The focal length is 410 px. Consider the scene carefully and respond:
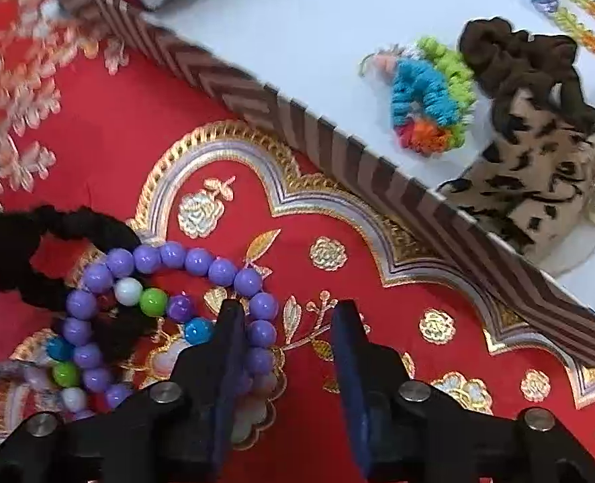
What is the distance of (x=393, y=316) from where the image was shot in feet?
0.441

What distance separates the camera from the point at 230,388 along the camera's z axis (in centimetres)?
8.8

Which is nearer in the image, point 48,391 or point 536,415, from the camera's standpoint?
point 536,415

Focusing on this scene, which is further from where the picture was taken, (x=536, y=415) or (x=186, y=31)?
(x=186, y=31)

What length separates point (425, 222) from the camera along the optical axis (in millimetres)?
120

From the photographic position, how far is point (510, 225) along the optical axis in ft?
0.358

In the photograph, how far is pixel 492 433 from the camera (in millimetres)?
72

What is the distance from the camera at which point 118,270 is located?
122 millimetres

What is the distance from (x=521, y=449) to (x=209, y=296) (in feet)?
0.348

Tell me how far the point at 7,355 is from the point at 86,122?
107mm

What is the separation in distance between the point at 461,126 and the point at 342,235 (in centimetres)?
5.8

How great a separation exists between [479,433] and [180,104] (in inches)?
6.16

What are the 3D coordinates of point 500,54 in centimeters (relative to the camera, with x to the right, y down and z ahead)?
(8.5, -7.5, 14.3)

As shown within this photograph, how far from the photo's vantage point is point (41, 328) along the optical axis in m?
0.136

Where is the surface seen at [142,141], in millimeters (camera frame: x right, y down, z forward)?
(-63, -40, 156)

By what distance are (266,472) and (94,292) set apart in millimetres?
80

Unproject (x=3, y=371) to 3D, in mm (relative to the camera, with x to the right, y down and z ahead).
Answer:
(-111, 52, 123)

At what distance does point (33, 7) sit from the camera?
191mm

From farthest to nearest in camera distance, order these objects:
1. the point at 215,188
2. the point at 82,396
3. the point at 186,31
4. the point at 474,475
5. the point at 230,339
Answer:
the point at 186,31, the point at 215,188, the point at 82,396, the point at 230,339, the point at 474,475

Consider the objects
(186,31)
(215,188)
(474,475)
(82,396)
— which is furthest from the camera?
(186,31)

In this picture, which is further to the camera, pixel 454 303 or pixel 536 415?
pixel 454 303

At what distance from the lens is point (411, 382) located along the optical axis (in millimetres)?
84

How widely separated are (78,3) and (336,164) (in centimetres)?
15.3
